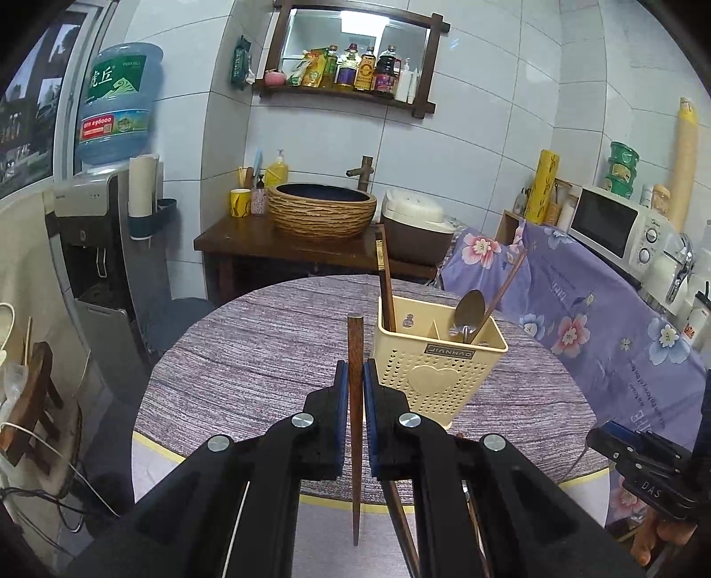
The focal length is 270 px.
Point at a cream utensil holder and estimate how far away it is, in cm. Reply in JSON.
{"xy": [438, 360], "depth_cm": 26.4}
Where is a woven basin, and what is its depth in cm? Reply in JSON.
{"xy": [321, 211], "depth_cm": 77.1}
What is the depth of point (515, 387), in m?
0.415
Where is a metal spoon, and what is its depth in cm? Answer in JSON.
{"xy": [470, 308], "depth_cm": 29.4}
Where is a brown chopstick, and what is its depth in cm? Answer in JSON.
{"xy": [354, 334], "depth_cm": 11.6}
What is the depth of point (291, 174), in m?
1.099
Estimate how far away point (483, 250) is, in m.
0.827
